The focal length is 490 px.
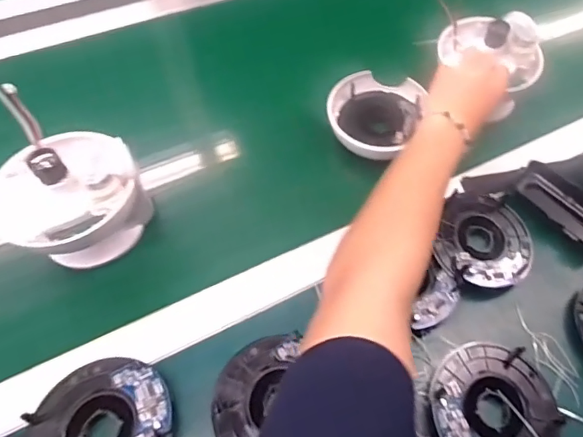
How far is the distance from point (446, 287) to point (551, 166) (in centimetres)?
20.5

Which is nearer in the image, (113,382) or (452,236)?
(113,382)

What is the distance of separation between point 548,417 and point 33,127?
51.5 cm

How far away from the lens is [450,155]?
1.376ft

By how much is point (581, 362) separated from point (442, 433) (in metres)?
0.148

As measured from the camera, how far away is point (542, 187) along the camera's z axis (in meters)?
0.506

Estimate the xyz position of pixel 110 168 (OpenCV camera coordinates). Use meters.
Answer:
(-0.153, -0.047, 0.450)

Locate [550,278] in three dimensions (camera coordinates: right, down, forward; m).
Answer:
(0.258, 0.058, 0.469)

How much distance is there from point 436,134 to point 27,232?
36.1cm

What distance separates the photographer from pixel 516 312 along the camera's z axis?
1.488 ft

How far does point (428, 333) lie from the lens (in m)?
0.448

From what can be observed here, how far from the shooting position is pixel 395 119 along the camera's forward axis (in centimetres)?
54.8

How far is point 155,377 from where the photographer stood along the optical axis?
432mm

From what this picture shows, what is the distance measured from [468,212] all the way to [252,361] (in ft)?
0.811

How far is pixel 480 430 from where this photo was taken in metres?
0.397

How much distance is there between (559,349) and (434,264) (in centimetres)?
13.3

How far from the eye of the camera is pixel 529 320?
1.479ft

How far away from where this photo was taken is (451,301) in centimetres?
44.3

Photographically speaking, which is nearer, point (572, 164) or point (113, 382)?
point (113, 382)

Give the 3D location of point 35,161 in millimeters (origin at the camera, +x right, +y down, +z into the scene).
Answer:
(-206, -51, 436)
